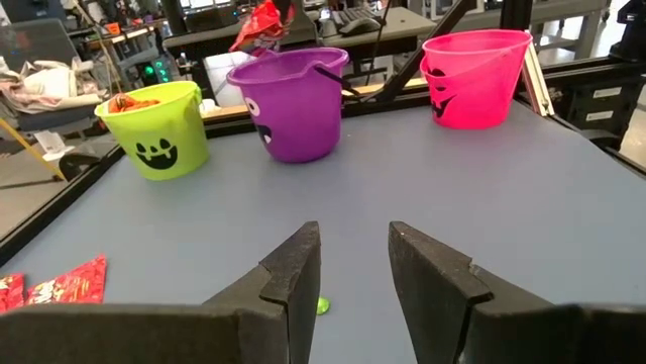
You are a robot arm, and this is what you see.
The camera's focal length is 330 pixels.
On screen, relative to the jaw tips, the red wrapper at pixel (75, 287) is lower.
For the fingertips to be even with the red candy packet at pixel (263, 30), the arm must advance 0.297 meters.
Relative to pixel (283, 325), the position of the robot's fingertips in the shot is higher.
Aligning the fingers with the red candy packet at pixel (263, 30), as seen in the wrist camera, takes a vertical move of 0.092 meters up.
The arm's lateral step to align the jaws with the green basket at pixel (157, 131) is 0.246 meters to the left.
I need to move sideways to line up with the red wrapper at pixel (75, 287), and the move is 0.258 meters to the left.
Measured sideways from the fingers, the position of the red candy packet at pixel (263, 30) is 0.079 meters to the left.
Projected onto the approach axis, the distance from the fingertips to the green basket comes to 0.356 meters.
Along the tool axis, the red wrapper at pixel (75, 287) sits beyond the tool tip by 0.169 meters.
